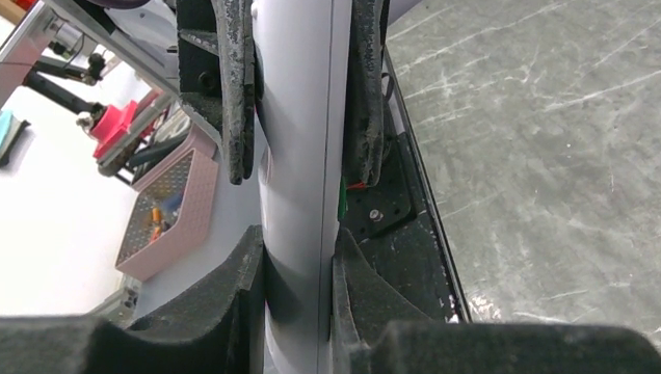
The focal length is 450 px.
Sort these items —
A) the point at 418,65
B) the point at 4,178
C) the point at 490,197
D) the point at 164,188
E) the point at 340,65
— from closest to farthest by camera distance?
the point at 340,65
the point at 490,197
the point at 418,65
the point at 164,188
the point at 4,178

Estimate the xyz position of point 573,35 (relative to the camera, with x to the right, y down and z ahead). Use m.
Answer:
(0.221, -0.138, 0.411)

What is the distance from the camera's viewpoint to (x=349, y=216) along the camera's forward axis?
46.8cm

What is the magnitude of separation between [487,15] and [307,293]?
1.599 feet

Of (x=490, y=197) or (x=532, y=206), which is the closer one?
(x=532, y=206)

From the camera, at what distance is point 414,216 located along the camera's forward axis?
1.373 feet

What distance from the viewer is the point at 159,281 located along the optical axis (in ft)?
2.294

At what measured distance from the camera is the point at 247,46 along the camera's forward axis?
9.9cm

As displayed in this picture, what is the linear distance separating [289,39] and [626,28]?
399 millimetres

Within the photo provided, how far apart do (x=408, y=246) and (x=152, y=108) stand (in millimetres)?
1042

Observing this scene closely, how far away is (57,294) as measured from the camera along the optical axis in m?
2.273

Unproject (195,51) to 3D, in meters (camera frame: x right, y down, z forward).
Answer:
(-0.046, -0.046, 0.152)

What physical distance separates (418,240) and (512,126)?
0.132 meters

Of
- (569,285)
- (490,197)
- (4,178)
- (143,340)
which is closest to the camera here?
(143,340)

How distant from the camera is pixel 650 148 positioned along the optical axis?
31.3 centimetres

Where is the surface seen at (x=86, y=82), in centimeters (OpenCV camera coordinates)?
(-66.4, -28.4, 120.1)

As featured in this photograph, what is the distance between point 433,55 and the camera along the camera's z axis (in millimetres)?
537

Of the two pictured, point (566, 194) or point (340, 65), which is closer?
point (340, 65)

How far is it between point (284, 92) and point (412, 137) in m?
0.397

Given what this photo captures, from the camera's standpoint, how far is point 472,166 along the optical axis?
16.10 inches

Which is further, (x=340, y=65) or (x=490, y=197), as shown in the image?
(x=490, y=197)

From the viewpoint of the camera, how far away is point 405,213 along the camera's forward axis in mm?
419

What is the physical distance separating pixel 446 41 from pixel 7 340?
0.560 m
